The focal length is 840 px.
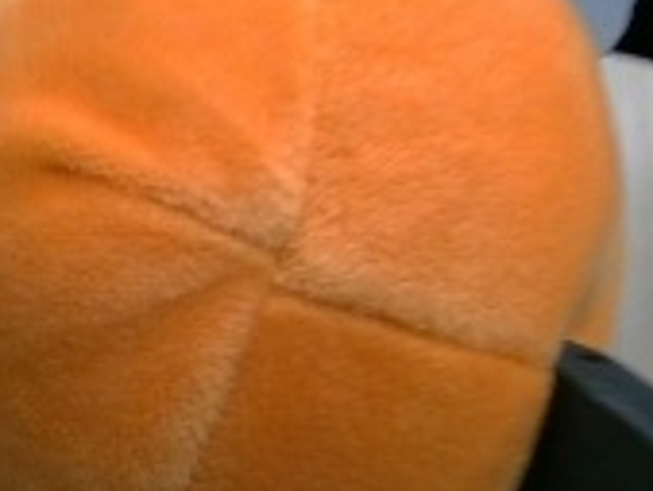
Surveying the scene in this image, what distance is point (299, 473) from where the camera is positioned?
0.071m

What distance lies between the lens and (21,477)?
7.1 cm

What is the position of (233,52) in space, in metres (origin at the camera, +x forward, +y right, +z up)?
(0.069, -0.008, 0.015)

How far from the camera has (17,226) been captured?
6.7 centimetres

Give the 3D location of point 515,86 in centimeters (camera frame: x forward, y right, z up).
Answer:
(7.7, 1.5, 1.3)

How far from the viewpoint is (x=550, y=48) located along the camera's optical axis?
8.0 cm

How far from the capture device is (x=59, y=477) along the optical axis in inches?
2.73

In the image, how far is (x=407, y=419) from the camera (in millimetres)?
73

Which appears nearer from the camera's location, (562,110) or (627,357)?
(562,110)

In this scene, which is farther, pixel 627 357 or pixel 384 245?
pixel 627 357

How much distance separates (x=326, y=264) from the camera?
0.069m

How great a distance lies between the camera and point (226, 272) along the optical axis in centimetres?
6.7

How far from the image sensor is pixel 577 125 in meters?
0.081

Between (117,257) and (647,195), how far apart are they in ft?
0.945

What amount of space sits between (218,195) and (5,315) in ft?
0.069

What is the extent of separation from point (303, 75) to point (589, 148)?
2.8 centimetres

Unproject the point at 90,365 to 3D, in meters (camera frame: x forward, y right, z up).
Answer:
(0.068, -0.020, -0.010)

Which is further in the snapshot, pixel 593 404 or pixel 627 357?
pixel 627 357
